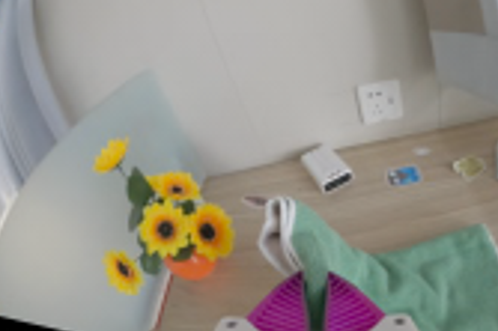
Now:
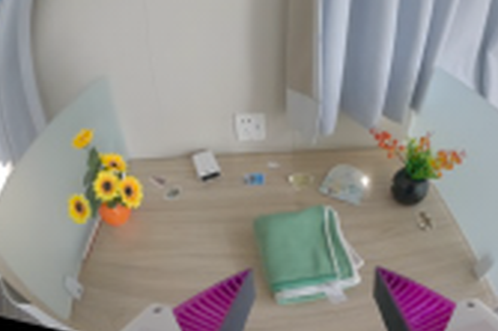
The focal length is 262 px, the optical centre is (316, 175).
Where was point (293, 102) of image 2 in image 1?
[451, 50]
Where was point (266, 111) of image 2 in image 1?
[401, 77]
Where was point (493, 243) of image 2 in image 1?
out of view
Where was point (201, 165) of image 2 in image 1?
[319, 168]
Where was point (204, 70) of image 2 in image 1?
[299, 26]
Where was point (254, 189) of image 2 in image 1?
[412, 190]
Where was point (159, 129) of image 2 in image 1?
[244, 128]
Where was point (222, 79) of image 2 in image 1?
[329, 35]
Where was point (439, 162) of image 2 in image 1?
out of view
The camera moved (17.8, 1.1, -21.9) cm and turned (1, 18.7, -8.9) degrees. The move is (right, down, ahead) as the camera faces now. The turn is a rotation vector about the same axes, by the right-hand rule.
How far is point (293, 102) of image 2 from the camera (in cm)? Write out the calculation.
Match in image 1: (451, 50)
Lens distortion: too large to triangulate
Depth by eye ≈ 62.9 cm
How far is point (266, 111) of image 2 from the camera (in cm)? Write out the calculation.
Match in image 1: (401, 77)
Lens distortion: too large to triangulate
Depth by eye ≈ 72.7 cm
